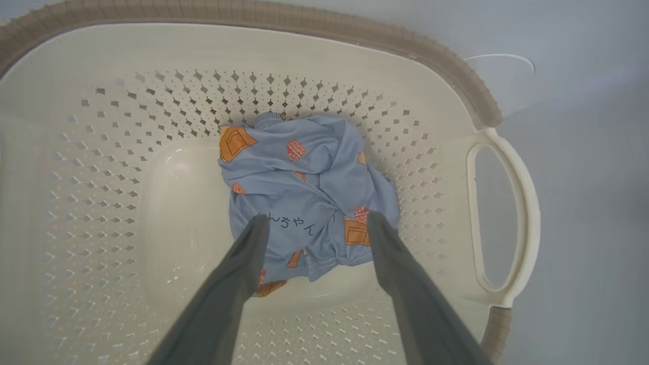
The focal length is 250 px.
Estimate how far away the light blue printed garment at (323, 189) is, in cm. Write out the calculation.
True size ~ 14.7 cm
Opposite edges: (229, 208), (385, 178)
Size in pixels = sqrt((385 - 229)**2 + (208 - 178)**2) = 159 px
Distance from the camera = focal length * true size / size in pixels = 250 * 14.7 / 159 = 23.1 cm
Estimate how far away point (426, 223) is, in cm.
20.9
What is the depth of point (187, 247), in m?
0.228
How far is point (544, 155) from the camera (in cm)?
36.1
